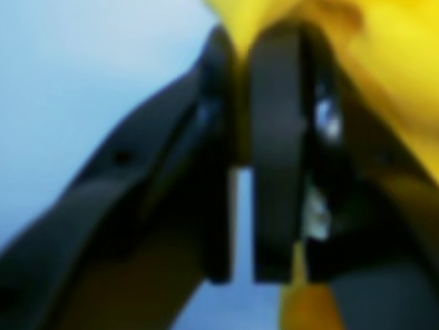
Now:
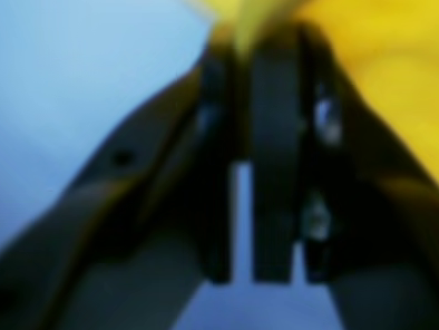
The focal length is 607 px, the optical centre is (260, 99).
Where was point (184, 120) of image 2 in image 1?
on the gripper
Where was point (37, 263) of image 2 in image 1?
on the gripper
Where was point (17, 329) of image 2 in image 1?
on the gripper
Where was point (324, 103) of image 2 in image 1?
on the gripper
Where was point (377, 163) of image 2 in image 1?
on the gripper
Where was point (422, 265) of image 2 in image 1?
on the gripper
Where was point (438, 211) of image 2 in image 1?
on the gripper
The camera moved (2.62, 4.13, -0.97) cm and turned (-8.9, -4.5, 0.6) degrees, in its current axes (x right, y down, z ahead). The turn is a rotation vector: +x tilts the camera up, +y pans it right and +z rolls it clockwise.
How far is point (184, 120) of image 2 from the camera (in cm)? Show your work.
Match in image 1: it moves with the camera, so can't triangulate
Depth by eye ≈ 9.5 cm
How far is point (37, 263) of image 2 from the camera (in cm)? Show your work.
Match in image 1: it moves with the camera, so can't triangulate
Depth by eye ≈ 6.6 cm
